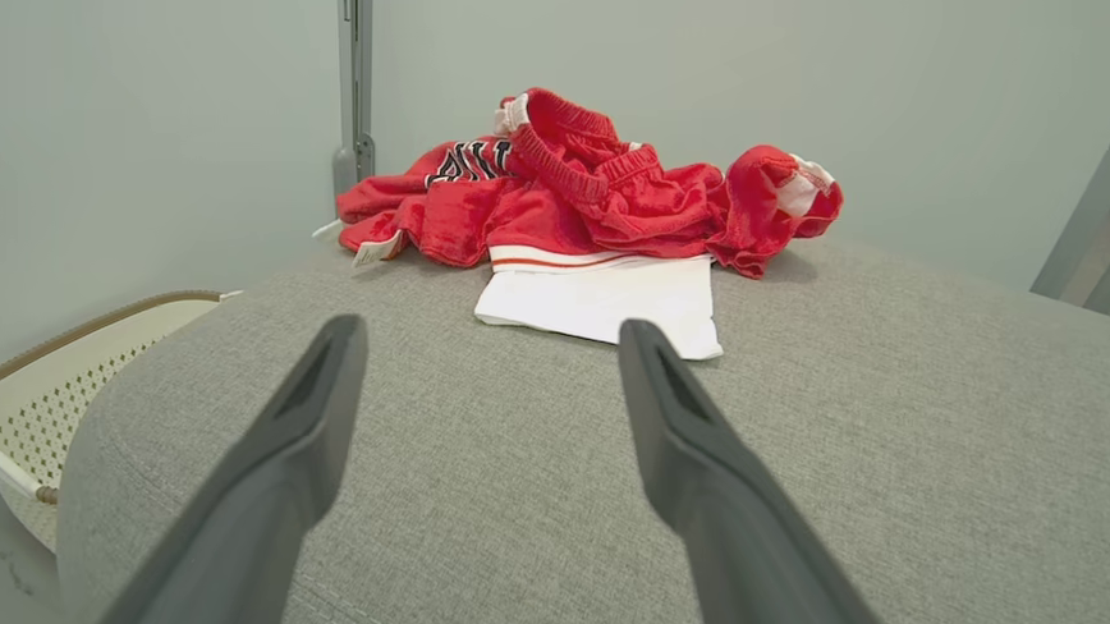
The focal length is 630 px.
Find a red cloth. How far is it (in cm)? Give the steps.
Location: (544, 197)
Endpoints: (403, 174), (838, 189)
Apparent span = √((838 − 403)² + (189 − 174)²) = 435 px
True span ≈ 29.8 cm
Distance = focal length × true span ÷ apparent span = 630 × 29.8 ÷ 435 = 43.2 cm
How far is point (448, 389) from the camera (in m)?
0.310
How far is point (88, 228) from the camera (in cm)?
65.4
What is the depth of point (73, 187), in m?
0.626
